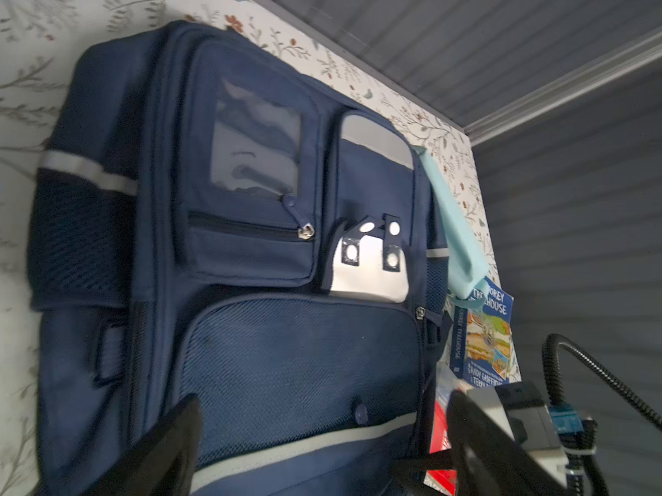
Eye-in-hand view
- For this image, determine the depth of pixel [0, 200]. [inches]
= 6.1
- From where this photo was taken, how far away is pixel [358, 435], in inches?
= 9.1
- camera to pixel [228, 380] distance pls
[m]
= 0.165
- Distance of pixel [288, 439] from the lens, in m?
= 0.188
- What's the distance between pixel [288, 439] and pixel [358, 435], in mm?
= 70
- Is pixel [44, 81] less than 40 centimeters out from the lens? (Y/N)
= Y
